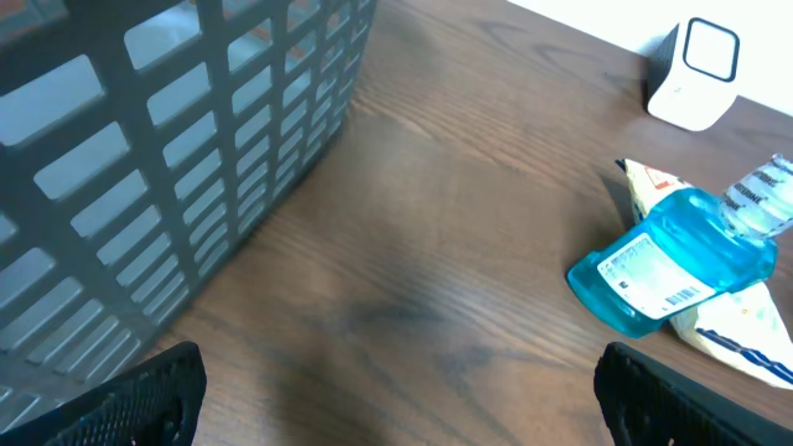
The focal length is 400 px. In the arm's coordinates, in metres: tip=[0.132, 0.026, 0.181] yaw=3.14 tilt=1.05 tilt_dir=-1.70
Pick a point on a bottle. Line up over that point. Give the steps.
Bottle: at (698, 253)
Going straight down, the gripper lands at: (328, 440)
Error right in the image ≈ 0.216 m
Error up in the image ≈ 0.102 m
Image right, in the arm's axes = (cos(yaw), sin(yaw)) = (cos(3.14), sin(3.14)) = (-1.000, 0.002)
Image up, in the arm's axes = (-sin(yaw), cos(yaw)) = (-0.002, -1.000)
Move = error right × image right + error up × image up = 0.216 × (-1.000, 0.002) + 0.102 × (-0.002, -1.000) = (-0.216, -0.102) m
New position = tip + move = (0.132, 0.026) + (-0.216, -0.102) = (-0.084, -0.076) m
Length of the move = √((-0.216)² + (-0.102)²) = 0.239 m
Lined up before the move (within 0.02 m)? 0.239 ≥ 0.02, so no
